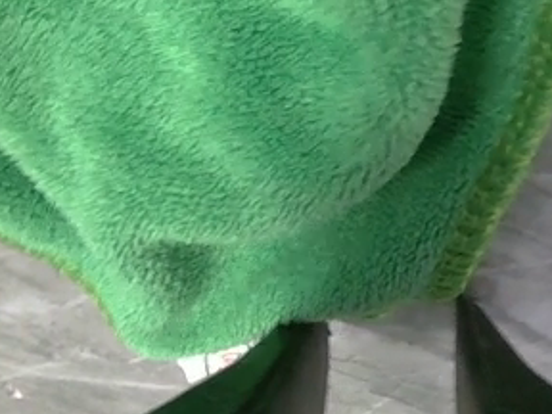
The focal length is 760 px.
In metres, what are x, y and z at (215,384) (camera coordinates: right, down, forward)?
(-0.008, 0.024, 0.104)

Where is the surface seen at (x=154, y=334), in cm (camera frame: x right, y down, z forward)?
(-2.1, 2.3, 13.8)

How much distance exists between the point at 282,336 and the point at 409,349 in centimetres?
4.5

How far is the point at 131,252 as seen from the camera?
0.397 ft

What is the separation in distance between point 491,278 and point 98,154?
7.1 cm

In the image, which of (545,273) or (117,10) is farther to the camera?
(545,273)

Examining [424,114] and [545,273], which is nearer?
[424,114]

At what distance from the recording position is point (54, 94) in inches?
4.42

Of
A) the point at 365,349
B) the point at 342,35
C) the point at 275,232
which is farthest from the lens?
the point at 365,349

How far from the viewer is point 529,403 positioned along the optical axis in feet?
0.29

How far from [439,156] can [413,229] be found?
1.4cm

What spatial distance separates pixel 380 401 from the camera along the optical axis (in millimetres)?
178

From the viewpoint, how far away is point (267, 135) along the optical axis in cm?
10.1

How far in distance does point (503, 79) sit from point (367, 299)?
0.156 feet

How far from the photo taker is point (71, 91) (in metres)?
0.11

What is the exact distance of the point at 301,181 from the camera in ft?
0.34

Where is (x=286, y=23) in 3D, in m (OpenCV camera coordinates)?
(0.002, -0.023, 0.095)

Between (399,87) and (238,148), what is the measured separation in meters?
0.02

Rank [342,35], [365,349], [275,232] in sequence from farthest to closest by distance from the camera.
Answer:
[365,349] → [275,232] → [342,35]

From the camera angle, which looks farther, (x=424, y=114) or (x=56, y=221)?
(x=56, y=221)

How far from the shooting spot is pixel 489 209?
112 millimetres

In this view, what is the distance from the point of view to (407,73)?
0.298ft

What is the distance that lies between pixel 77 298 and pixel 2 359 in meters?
0.05
